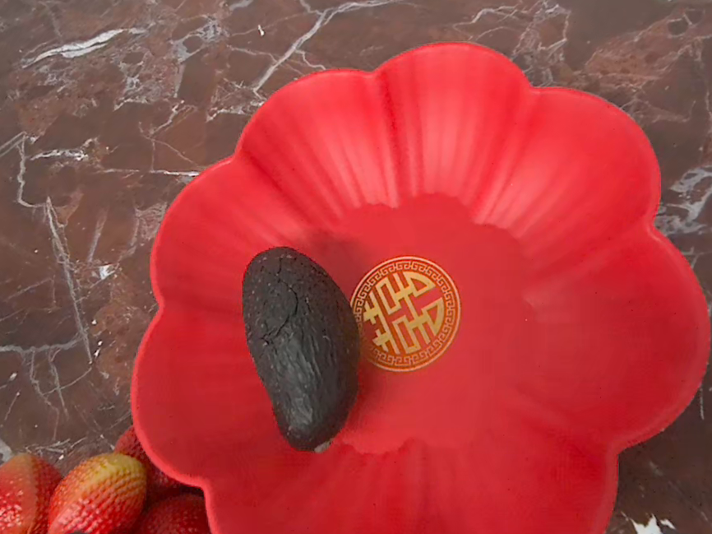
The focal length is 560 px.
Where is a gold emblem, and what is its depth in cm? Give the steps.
Pixel: (407, 313)
Edge pixels: (393, 259), (424, 366)
Apparent span = sqrt((424 - 393)^2 + (366 - 259)^2) = 111 px
Real span: about 5.7 cm
Depth = focal length * real span / apparent span = 560 * 5.7 / 111 = 28.8 cm
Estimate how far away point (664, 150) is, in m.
0.298
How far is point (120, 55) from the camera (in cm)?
46.4
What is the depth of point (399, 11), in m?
0.400
